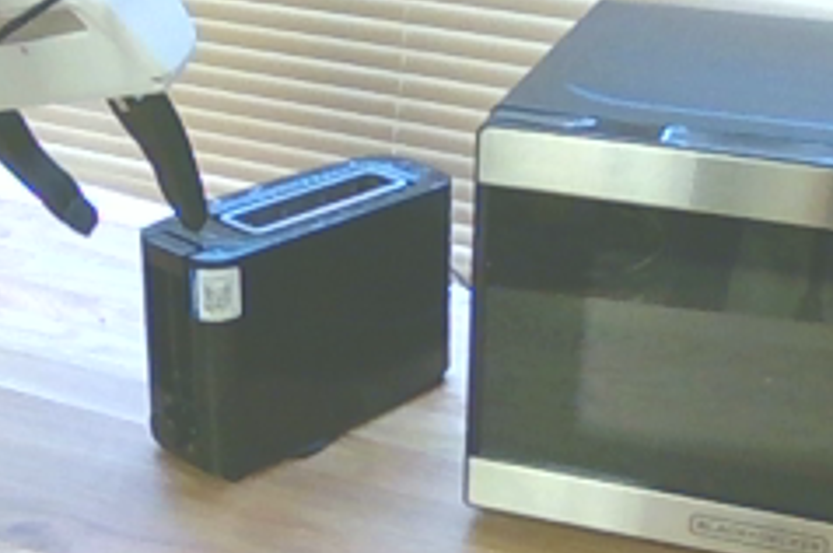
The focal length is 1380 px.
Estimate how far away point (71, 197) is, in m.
0.791
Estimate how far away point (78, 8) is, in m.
0.646
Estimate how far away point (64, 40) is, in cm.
66.4
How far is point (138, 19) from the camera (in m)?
0.636
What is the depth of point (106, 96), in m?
0.696
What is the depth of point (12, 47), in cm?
68.3
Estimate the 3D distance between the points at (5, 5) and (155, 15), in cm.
7.9
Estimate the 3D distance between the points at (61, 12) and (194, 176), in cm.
12.0
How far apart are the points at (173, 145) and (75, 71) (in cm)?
6.5
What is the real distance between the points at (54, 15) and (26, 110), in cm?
11.4
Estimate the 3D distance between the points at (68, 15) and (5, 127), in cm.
11.8
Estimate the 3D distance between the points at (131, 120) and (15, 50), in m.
0.064
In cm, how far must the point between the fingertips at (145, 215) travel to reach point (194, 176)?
5.6
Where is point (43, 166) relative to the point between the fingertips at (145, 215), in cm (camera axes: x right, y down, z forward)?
-5.5, -2.6, -1.2
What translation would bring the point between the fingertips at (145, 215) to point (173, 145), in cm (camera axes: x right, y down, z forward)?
2.7, -2.7, -6.3
